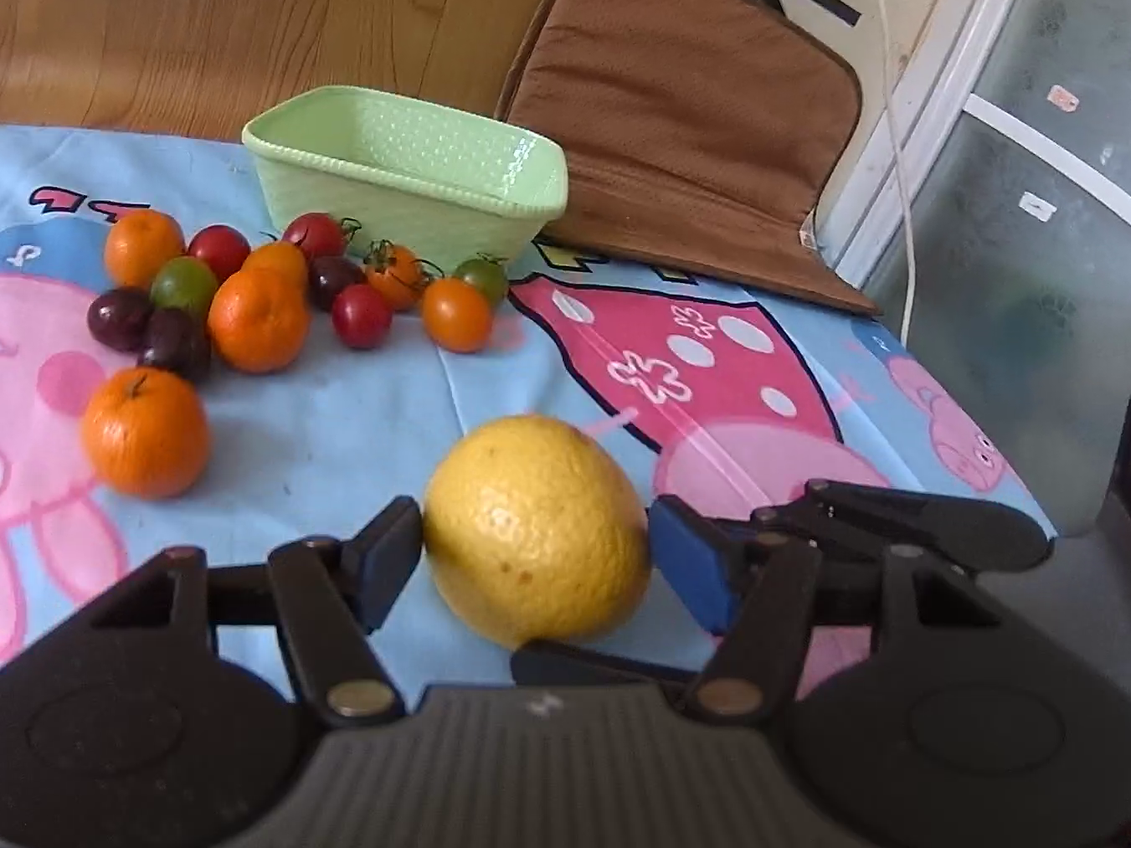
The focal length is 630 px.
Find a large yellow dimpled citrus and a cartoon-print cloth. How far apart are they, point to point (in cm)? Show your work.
Large yellow dimpled citrus: pixel (531, 517), depth: about 13.3 cm
Cartoon-print cloth: pixel (727, 397), depth: about 32.1 cm
Gap in the image plane: about 10.1 cm
Depth gap = 32.1 - 13.3 = 18.8 cm
Total distance = sqrt(gap in the image plane^2 + depth gap^2) = sqrt(10.1^2 + 18.8^2) = 21.3 cm
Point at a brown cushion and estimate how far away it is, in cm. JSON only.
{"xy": [703, 120], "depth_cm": 53.7}
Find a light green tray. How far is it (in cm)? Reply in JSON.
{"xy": [434, 204], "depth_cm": 28.4}
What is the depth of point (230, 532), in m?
0.166
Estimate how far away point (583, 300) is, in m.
0.356
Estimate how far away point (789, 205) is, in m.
0.631
